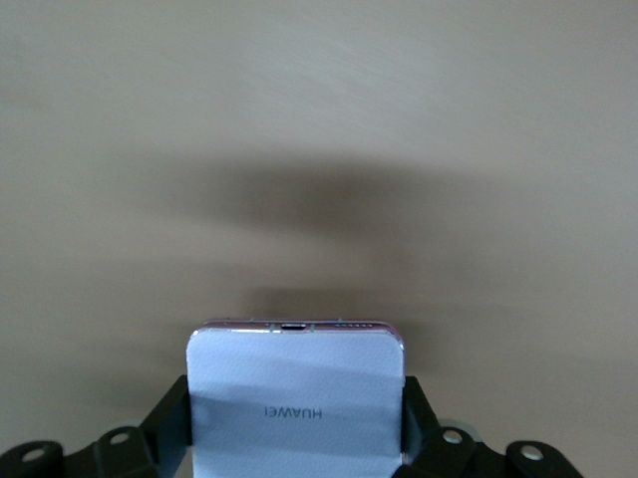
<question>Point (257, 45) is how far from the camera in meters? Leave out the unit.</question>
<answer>0.167</answer>
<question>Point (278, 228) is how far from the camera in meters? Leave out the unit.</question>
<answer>0.190</answer>
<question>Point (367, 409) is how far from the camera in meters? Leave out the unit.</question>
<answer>0.127</answer>
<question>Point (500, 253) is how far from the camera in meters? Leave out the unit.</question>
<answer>0.189</answer>
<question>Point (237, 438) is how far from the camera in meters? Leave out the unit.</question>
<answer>0.130</answer>
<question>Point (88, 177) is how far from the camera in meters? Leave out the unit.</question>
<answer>0.186</answer>
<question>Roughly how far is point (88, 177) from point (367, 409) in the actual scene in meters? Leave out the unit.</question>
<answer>0.166</answer>
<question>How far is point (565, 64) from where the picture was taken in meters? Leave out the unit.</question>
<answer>0.164</answer>
